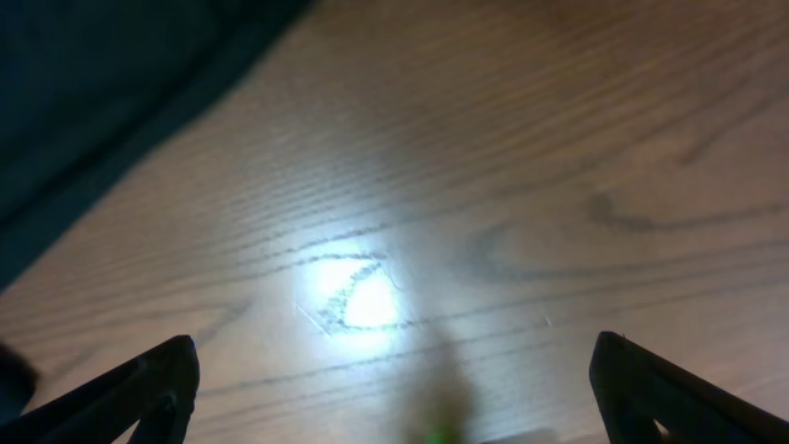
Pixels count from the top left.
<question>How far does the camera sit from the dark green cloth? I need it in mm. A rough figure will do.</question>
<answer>200</answer>
